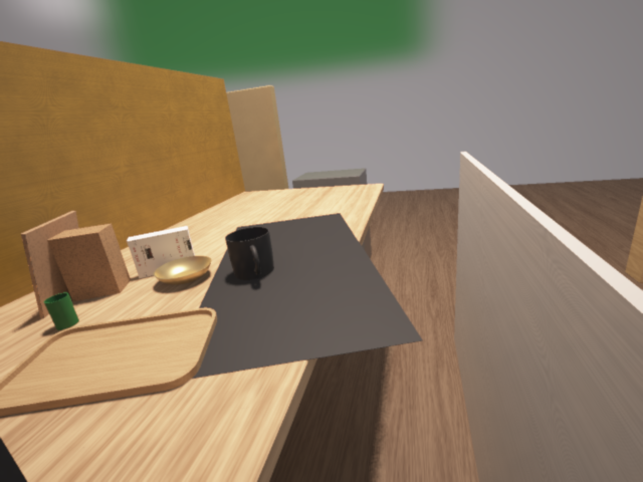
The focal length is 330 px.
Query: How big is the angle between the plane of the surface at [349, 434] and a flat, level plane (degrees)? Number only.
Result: 0
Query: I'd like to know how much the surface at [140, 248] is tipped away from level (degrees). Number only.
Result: 90
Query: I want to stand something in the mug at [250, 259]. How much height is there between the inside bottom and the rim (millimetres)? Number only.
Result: 83
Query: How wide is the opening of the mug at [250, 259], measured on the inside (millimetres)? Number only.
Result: 89
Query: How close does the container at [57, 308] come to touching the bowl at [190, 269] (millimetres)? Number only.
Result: 139
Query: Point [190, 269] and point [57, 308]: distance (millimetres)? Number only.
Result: 248
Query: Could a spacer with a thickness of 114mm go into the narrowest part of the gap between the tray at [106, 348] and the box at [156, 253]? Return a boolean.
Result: true
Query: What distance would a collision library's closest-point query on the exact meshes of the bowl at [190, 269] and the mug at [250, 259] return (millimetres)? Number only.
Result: 47
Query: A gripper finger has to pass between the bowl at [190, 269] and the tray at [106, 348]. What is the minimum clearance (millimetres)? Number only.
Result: 107
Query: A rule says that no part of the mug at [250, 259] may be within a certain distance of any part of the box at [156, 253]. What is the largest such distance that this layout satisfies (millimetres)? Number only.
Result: 123
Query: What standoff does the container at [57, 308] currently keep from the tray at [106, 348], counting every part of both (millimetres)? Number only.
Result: 27
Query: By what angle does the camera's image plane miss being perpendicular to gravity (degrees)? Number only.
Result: 70
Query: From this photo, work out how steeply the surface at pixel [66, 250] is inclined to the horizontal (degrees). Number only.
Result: 90
